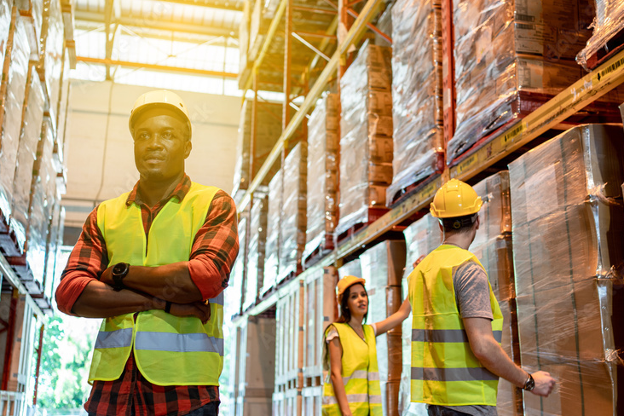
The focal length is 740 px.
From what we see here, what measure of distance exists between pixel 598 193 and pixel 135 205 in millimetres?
1965

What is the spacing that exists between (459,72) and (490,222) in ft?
3.65

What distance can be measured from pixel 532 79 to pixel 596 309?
1430mm

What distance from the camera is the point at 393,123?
5.99 metres

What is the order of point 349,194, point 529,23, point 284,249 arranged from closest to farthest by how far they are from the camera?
point 529,23, point 349,194, point 284,249

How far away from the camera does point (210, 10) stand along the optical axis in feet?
63.6

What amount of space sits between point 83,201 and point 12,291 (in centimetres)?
916

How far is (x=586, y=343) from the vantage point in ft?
9.96

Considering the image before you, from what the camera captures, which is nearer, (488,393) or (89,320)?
(488,393)

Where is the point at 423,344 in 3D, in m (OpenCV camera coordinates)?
(0.47, 0.57, 3.11)

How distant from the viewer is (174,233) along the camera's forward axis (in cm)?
215

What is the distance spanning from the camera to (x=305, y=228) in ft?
29.9

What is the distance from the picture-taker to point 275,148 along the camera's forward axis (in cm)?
1102

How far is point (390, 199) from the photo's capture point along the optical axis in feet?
19.1

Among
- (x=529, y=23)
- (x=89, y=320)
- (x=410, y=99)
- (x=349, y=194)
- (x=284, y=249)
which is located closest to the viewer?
(x=529, y=23)

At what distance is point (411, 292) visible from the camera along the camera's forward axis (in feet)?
10.6

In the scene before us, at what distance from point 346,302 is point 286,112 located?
6096 millimetres

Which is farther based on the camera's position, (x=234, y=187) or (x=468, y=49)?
(x=234, y=187)

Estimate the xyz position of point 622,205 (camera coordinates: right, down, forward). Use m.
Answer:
(1.35, -0.01, 3.15)

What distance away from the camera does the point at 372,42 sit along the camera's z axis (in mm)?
10098

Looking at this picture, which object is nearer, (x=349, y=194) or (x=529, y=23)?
(x=529, y=23)

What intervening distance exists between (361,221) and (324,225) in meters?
1.23

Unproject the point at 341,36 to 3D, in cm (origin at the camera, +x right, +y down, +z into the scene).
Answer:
(31, -182, 779)
